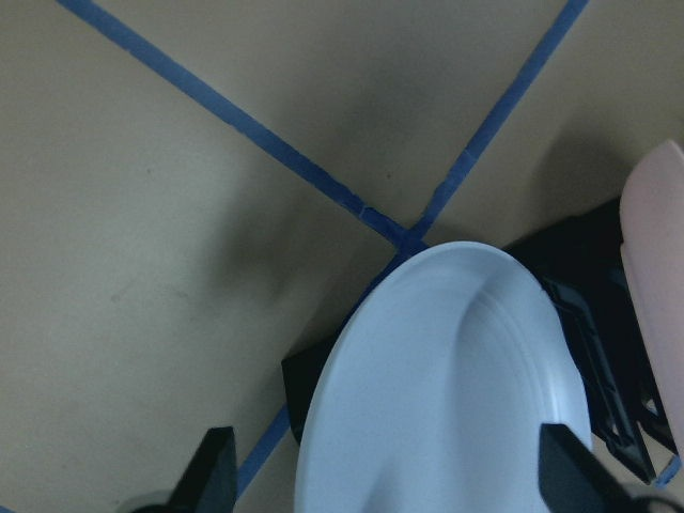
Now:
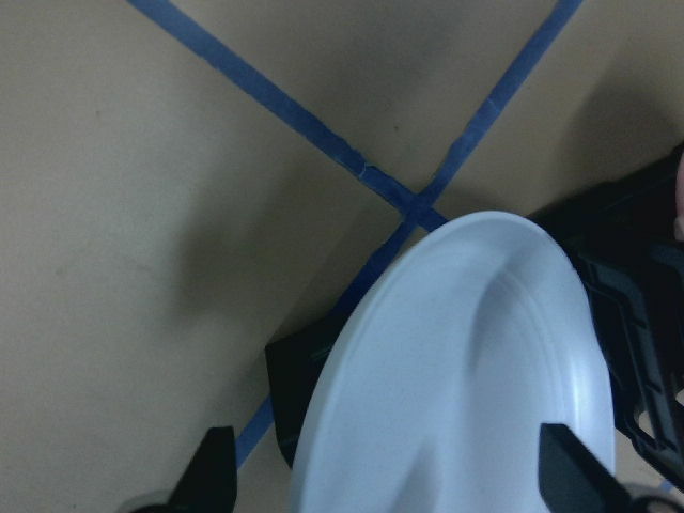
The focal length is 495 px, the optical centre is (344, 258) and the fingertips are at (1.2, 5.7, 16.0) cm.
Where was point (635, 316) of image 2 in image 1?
[590, 327]
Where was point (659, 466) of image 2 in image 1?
[626, 461]
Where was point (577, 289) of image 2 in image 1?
[549, 308]
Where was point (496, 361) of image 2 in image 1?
[478, 371]
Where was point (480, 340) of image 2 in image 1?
[463, 352]
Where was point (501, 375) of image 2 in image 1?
[483, 382]
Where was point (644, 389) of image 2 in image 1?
[605, 391]
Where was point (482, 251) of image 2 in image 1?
[460, 275]
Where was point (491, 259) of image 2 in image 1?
[469, 282]
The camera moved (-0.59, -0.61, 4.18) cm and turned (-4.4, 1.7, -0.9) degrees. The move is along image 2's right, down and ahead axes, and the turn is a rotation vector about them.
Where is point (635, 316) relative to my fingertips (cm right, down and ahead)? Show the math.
Match in image 1: (590, 327)
Lens distortion: small
Without the rotation = (590, 327) rotated by (4.4, -1.7, 0.9) degrees = (569, 292)
Disparity in x = 569 - 635 = -66 px
Pixels from centre = 569 - 344 = 225 px
Depth = (focal length · move right - pixels from centre · move ahead) / disparity = (495 · (-0.59) - 225 · 4.18) / (-66) = (-292.05 - 940.5) / (-66) = -1232.55 / (-66) = 18.7 cm
Right of the camera = (x - centre x) · depth / focal length = (635 - 344) · 18.7 / 495 = 11.0 cm
Down from the camera = (y - centre y) · depth / focal length = (316 - 258) · 18.7 / 495 = 2.2 cm
From the fingertips = (right, down, depth) - fingertips = (11.0, 2.2, 18.7) - (1.2, 5.7, 16.0) = (9.8, -3.5, 2.7) cm
Would the fingertips close on that exact spot? no
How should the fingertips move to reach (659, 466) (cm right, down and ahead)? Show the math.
Match in image 1: (626, 461)
Lens distortion: small
Without the rotation = (626, 461) rotated by (4.4, -1.7, 0.9) degrees = (597, 419)
Disparity in x = 597 - 659 = -62 px
Pixels from centre = 597 - 344 = 253 px
Depth = (focal length · move right - pixels from centre · move ahead) / disparity = (495 · (-0.59) - 253 · 4.18) / (-62) = (-292.05 - 1057.54) / (-62) = -1349.59 / (-62) = 21.8 cm
Right of the camera = (x - centre x) · depth / focal length = (659 - 344) · 21.8 / 495 = 13.9 cm
Down from the camera = (y - centre y) · depth / focal length = (466 - 258) · 21.8 / 495 = 9.2 cm
From the fingertips = (right, down, depth) - fingertips = (13.9, 9.2, 21.8) - (1.2, 5.7, 16.0) = (12.7, 3.5, 5.8) cm
Would the fingertips close on that exact spot? no
